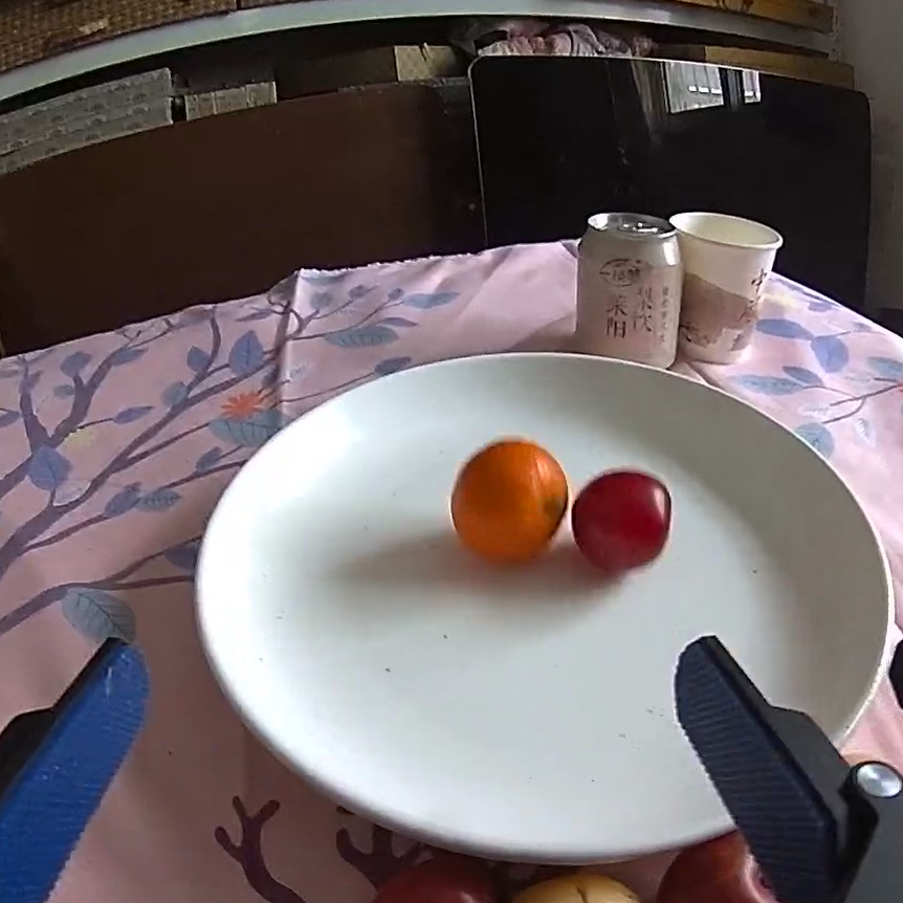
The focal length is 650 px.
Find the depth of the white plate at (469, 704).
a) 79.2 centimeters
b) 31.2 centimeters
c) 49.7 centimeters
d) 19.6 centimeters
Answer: d)
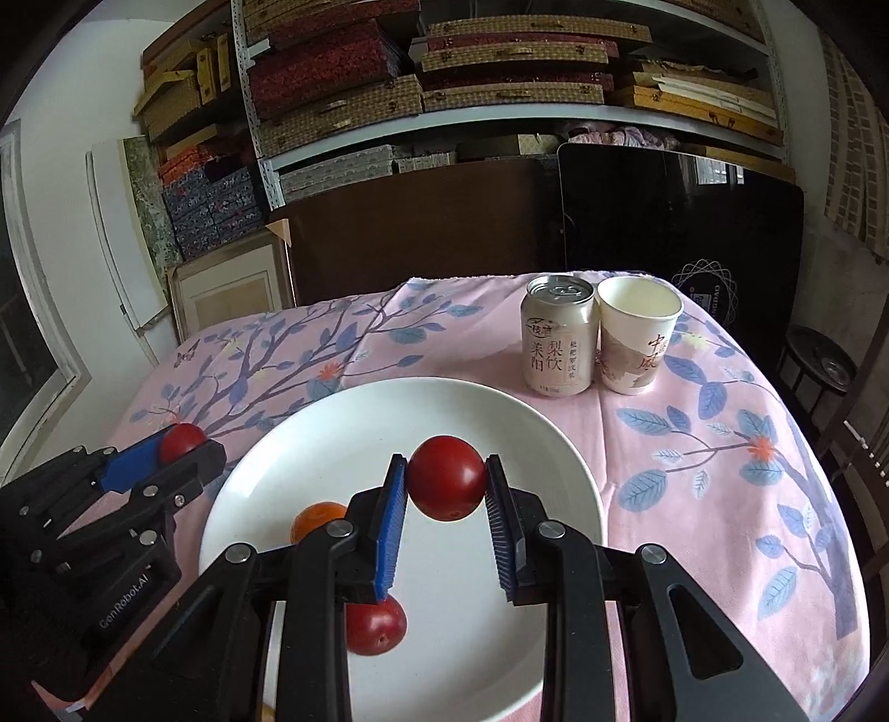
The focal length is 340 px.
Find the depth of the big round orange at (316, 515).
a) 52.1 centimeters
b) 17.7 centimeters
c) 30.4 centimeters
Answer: b)
